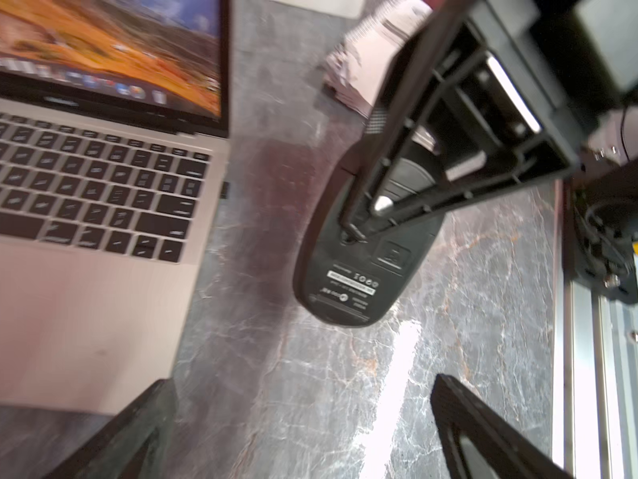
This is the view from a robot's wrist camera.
What is the Euclidean distance between the spot at pixel (x=116, y=129) and the spot at pixel (x=80, y=393) (cm)? Roughly is fine. Digits only. 20
Which is nearer to us in this shot, the spot at pixel (x=605, y=187) or the spot at pixel (x=570, y=446)? spot at pixel (x=570, y=446)
Camera-to-spot at pixel (x=116, y=129) range (cm)? Roughly is fine. Digits only. 23
Say whether the spot at pixel (x=54, y=414) is located less than 9 centimeters from the camera that shot this. Yes or no? no
Checking: how far is the spot at pixel (x=80, y=393) from my camera right now (cm)? Roughly is fine. Digits only. 15
Determine the distance from the spot at pixel (x=605, y=187) to the spot at pixel (x=266, y=97). [cm] Roughly is fine. Digits only. 38
What's the camera's distance to the spot at pixel (x=177, y=282) (cm)? Roughly is fine. Digits only. 19
